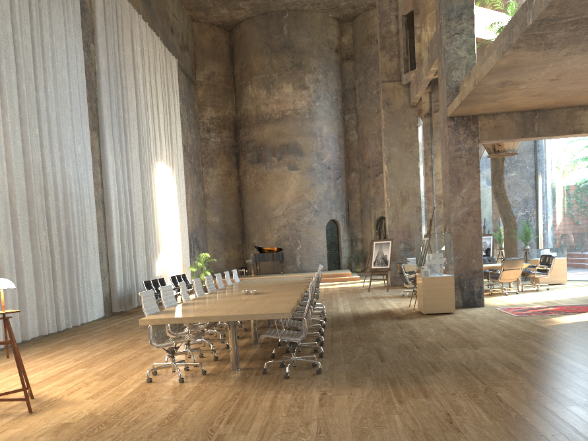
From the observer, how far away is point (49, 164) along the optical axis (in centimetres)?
1139

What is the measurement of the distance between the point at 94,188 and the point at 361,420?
1103 cm

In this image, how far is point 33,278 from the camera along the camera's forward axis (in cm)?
1039

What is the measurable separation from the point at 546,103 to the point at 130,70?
36.3 ft

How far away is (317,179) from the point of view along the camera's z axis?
2586 cm

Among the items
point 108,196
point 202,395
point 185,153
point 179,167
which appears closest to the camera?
point 202,395

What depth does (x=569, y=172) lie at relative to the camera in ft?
112

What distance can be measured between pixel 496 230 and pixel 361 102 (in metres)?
8.66

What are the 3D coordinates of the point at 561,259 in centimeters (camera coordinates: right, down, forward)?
(733, 109, 1606)

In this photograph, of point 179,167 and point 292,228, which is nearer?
point 179,167

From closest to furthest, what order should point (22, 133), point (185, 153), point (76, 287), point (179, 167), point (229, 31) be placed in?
point (22, 133), point (76, 287), point (179, 167), point (185, 153), point (229, 31)

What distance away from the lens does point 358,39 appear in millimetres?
27230

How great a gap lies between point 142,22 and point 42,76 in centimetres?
767

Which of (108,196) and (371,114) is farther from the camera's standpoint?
(371,114)

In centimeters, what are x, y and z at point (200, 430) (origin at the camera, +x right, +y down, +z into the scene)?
(-75, 167, 445)

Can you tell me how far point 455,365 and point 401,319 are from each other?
4117mm

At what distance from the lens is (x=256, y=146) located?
26.3 m

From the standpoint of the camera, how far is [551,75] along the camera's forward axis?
372 inches

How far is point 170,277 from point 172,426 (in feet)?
39.8

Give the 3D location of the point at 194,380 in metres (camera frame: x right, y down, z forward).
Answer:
(-1.11, 1.78, 6.30)

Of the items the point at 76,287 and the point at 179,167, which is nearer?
the point at 76,287

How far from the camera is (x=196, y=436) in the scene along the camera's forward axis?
4.31m

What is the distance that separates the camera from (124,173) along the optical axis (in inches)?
612
